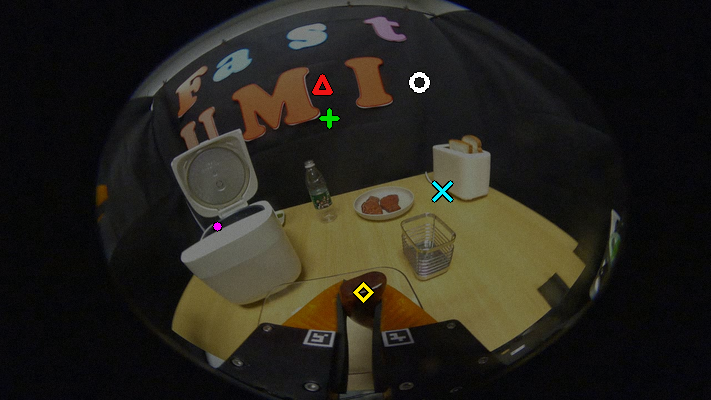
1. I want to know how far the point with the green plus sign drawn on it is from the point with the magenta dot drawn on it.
approx. 62.2 centimeters
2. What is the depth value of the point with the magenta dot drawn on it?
approx. 38.6 centimeters
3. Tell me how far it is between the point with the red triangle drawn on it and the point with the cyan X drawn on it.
approx. 69.2 centimeters
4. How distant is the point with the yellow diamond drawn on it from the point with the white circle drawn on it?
approx. 92.0 centimeters
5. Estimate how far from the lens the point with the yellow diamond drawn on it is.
approx. 9.1 centimeters
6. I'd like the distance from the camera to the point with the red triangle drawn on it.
approx. 59.1 centimeters
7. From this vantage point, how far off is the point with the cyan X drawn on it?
approx. 60.6 centimeters
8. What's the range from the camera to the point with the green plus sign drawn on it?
approx. 67.5 centimeters
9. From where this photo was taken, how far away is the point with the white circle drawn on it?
approx. 61.9 centimeters
